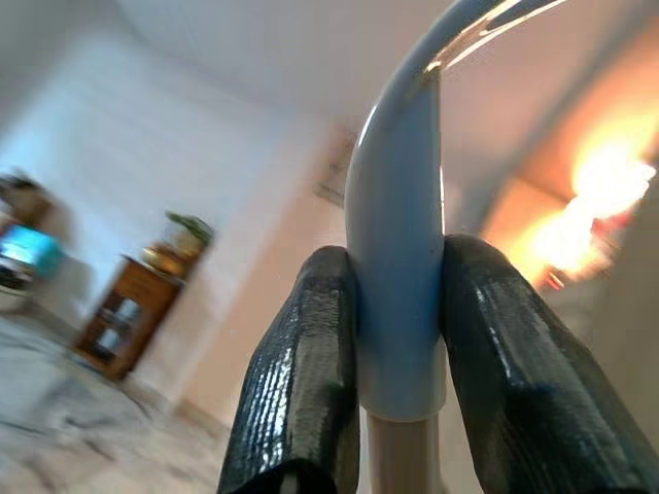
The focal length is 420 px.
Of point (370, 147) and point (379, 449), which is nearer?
point (370, 147)

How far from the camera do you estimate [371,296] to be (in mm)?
87

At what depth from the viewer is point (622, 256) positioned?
0.847 metres

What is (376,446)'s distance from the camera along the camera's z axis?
0.339 feet

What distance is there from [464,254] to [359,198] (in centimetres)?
2.3

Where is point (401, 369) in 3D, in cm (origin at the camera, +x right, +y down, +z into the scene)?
(1.6, 2.9, 9.2)

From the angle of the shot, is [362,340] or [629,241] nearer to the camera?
[362,340]

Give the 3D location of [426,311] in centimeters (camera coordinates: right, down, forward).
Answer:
(2.0, 1.5, 8.7)

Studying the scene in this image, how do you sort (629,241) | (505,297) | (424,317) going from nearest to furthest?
(505,297)
(424,317)
(629,241)

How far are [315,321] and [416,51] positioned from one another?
2.00 inches

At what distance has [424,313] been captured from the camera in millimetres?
87

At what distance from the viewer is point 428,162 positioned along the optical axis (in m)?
0.081

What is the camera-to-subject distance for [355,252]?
87mm

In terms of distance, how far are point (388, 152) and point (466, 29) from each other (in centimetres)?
2.5

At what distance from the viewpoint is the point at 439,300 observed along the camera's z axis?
8.7 cm

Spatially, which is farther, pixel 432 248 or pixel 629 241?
pixel 629 241

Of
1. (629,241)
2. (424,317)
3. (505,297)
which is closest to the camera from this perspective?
(505,297)

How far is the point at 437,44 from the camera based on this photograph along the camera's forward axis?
74mm

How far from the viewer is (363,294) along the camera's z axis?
88mm

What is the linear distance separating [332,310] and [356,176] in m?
0.028

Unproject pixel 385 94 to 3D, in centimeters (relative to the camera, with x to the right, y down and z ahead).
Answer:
(1.0, -2.7, 7.8)

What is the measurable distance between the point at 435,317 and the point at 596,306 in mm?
924
